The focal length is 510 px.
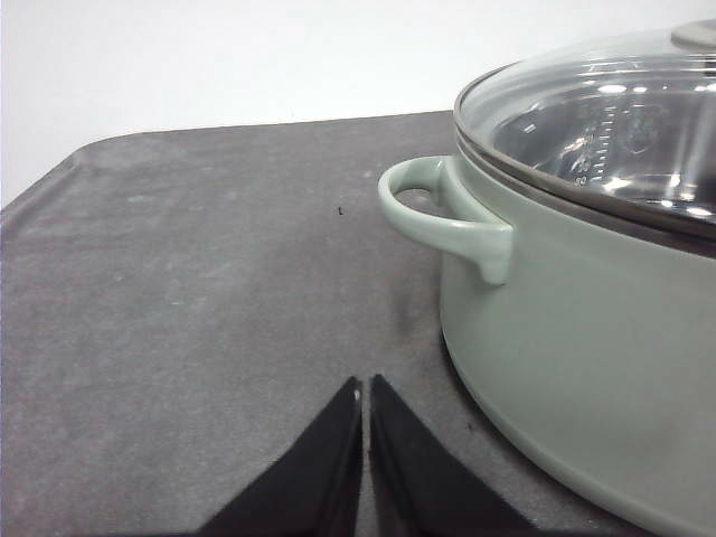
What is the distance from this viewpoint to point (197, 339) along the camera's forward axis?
1.098ft

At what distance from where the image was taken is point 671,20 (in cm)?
67.4

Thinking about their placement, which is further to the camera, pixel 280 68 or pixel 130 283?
pixel 280 68

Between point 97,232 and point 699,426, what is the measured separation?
48.7cm

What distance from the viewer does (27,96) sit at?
686 mm

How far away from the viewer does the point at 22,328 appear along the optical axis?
0.359 m

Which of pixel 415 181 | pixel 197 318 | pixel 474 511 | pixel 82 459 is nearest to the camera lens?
pixel 474 511

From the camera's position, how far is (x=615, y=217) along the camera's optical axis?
144 mm

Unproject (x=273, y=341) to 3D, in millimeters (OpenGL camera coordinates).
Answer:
(-64, -48, -327)

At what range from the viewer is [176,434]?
0.887 feet

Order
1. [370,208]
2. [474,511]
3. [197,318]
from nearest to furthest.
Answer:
[474,511]
[197,318]
[370,208]

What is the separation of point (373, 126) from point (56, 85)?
427 mm

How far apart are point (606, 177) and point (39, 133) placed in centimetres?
73.6

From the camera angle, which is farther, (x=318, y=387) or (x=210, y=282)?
(x=210, y=282)

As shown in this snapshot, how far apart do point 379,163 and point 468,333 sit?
15.13 inches

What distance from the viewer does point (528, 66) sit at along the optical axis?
11.27 inches

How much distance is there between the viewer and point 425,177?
237 mm

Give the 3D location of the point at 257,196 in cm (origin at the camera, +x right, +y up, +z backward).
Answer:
(-11.8, 7.3, -52.2)

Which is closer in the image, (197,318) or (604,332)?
(604,332)

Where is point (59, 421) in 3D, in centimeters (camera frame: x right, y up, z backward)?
(-17.4, -8.5, -28.4)

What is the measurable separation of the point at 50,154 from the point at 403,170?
695mm

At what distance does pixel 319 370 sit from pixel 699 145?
10.61 inches

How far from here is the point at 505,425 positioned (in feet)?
0.748
